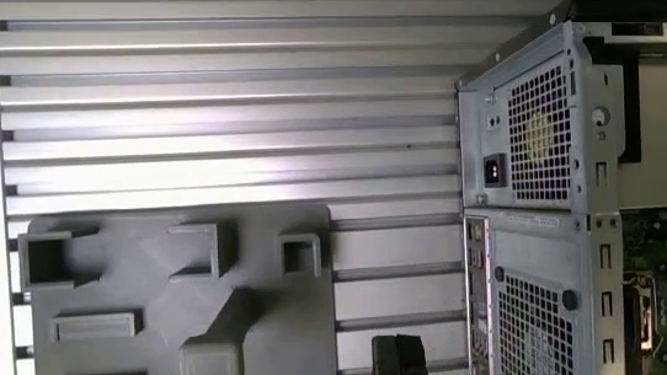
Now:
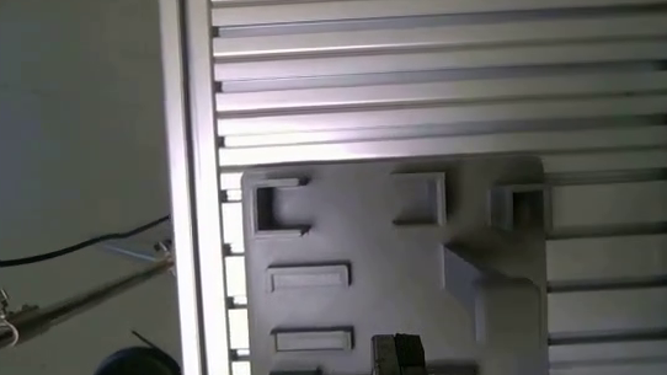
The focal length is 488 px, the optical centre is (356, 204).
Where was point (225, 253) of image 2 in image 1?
[13, 302]
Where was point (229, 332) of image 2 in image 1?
out of view
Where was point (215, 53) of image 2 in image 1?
[2, 102]
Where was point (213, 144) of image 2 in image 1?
[1, 192]
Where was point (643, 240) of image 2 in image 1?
[424, 281]
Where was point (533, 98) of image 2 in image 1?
[319, 150]
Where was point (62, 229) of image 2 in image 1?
out of view
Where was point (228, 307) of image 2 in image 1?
[16, 357]
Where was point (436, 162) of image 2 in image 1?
[223, 212]
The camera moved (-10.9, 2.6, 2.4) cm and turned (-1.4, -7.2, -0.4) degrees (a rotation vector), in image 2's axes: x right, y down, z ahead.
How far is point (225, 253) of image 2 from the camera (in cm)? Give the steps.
Same point in image 1: (13, 302)
Lens distortion: small
Corrected for the turn = (13, 302) rotated by (1.4, 7.2, 0.4) degrees = (98, 281)
Disparity in x = 98 - 225 = -127 px
Pixels from centre = 98 - 356 = -258 px
Depth = (focal length · move right - pixels from centre · move ahead) / disparity = (488 · (-10.9) - (-258) · 2.4) / (-127) = (-5319.2 - (-619.2)) / (-127) = -4700 / (-127) = 37.0 cm
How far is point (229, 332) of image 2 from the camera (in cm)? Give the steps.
Same point in image 1: out of view, so can't triangulate
Depth by eye ≈ 36.2 cm
